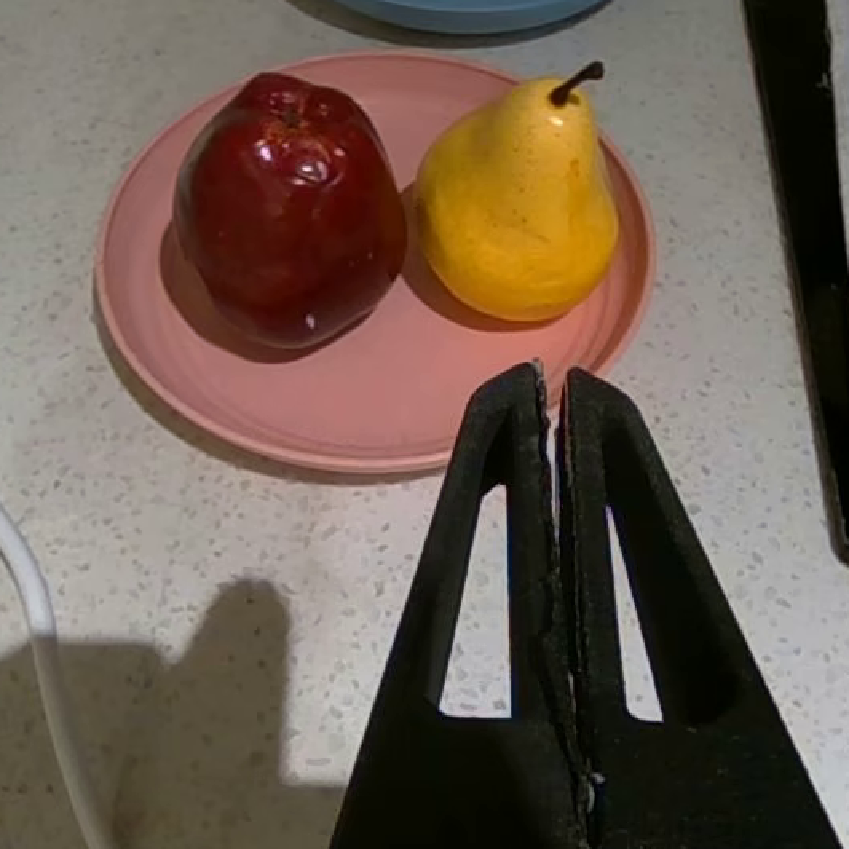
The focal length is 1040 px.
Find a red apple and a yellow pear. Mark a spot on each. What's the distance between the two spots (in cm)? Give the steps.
Red apple: at (289, 217), depth ≈ 31.7 cm
Yellow pear: at (517, 213), depth ≈ 33.5 cm
Gap across the image ≈ 7.1 cm
Depth gap = 33.5 - 31.7 = 1.8 cm
Straight-line distance = √(gap across the image² + depth gap²) = √(7.1² + 1.8²) = 7.3 cm
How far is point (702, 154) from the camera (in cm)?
42.9
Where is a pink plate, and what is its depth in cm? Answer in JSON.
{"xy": [347, 409], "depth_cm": 35.8}
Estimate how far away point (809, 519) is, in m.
0.340
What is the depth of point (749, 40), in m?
0.470
